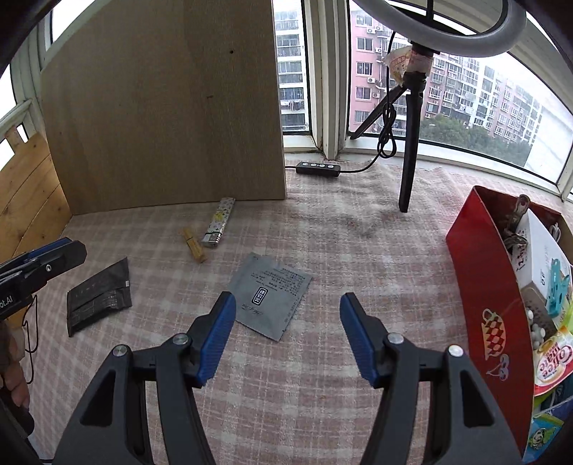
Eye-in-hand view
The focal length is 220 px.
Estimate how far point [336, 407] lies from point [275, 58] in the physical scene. ~34.6 centimetres
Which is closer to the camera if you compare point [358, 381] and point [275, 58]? point [358, 381]
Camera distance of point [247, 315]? ~19.9 centimetres
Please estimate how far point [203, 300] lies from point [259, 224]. ~11.6 centimetres
